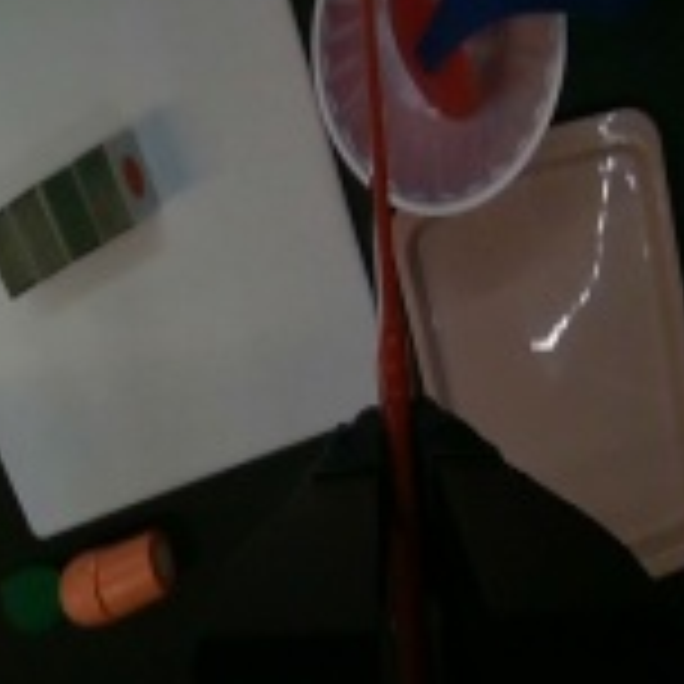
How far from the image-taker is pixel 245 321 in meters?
0.450

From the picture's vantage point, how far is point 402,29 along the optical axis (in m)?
0.382

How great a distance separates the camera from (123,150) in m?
0.428

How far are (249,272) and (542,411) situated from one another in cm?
19.4

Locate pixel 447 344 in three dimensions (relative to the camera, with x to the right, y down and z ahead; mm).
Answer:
(65, 1, 433)

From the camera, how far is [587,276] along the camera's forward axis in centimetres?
41.4

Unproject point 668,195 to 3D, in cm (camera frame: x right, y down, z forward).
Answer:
(18.8, -6.3, 39.9)

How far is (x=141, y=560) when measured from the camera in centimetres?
46.4

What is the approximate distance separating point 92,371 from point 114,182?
0.104 metres

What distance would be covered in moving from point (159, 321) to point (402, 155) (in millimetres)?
184

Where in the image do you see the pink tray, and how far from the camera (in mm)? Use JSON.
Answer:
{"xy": [587, 303], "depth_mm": 417}

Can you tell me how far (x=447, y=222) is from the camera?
42.0 cm

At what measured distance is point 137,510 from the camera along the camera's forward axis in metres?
0.484

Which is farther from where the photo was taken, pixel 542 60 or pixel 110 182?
pixel 110 182

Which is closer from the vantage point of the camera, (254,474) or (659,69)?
(659,69)

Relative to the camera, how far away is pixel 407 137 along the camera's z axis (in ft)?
1.244

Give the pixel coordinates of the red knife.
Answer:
[384,330]

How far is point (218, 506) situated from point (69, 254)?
0.154m
